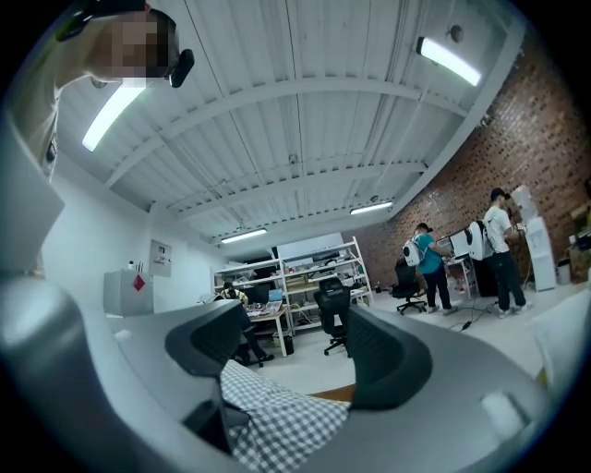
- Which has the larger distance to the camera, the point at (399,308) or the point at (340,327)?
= point at (399,308)
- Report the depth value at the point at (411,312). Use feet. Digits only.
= 5.4
